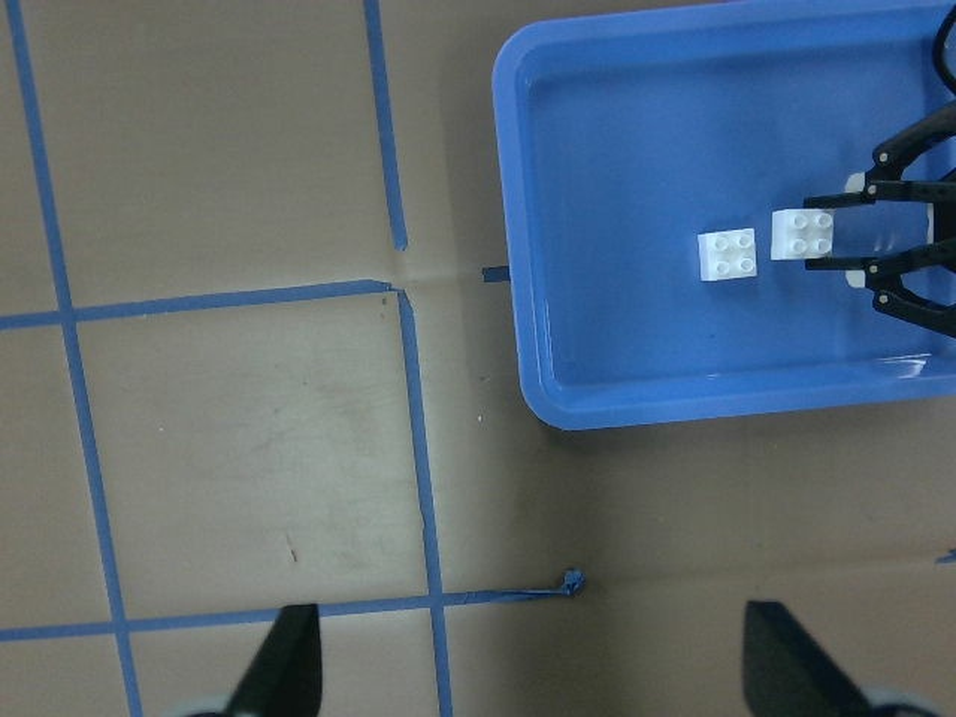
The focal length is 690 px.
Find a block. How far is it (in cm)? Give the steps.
Pixel: (728, 253)
Edges: (699, 257), (754, 252)
Span in the image = √((754 - 699)² + (257 - 252)²) = 55 px
True span ≈ 3.6 cm
Depth = focal length · true span / span in the image = 690 · 3.6 / 55 = 45.2 cm
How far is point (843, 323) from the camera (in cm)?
49.0
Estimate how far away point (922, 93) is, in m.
0.468
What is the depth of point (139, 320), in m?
0.492
